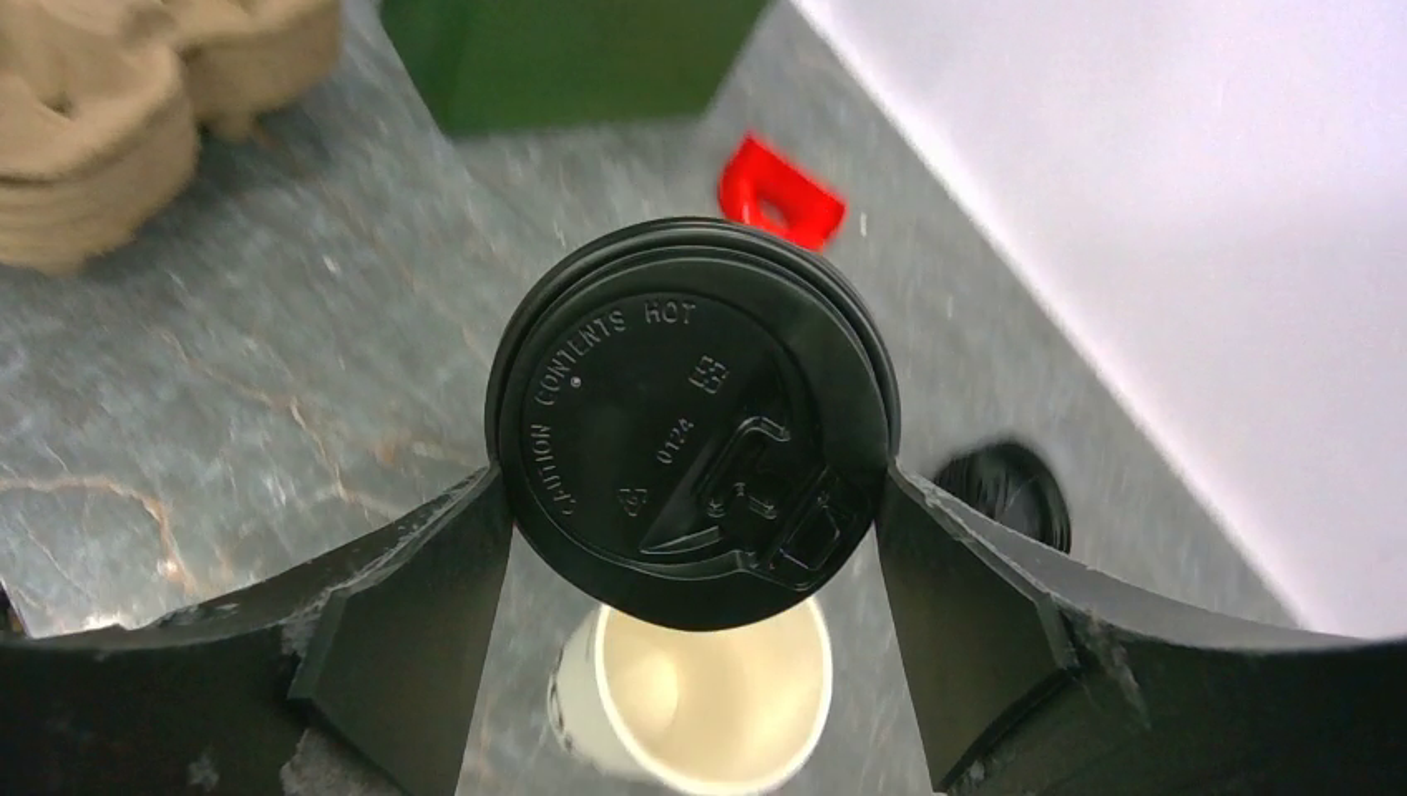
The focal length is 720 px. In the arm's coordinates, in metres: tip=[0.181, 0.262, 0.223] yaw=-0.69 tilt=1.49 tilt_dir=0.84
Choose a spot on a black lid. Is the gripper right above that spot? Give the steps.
Black lid: at (691, 418)
Spot straight below the gripper: (692, 480)
Offset right in the picture ≈ -0.007 m
Offset up in the picture ≈ 0.006 m
Picture right, in the arm's axes = (cos(yaw), sin(yaw)) = (cos(-0.69), sin(-0.69)) = (0.771, -0.637)
Picture up, in the arm's axes = (-sin(yaw), cos(yaw)) = (0.637, 0.771)
Move = offset right × picture right + offset up × picture up = -0.007 × (0.771, -0.637) + 0.006 × (0.637, 0.771) = (-0.002, 0.009) m
Goal = tip + move = (0.181, 0.262) + (-0.002, 0.009) = (0.179, 0.271) m
Distance to move = √((-0.002)² + 0.009²) = 0.009 m
Lined up (within 0.02 m)? 0.009 < 0.02, so yes
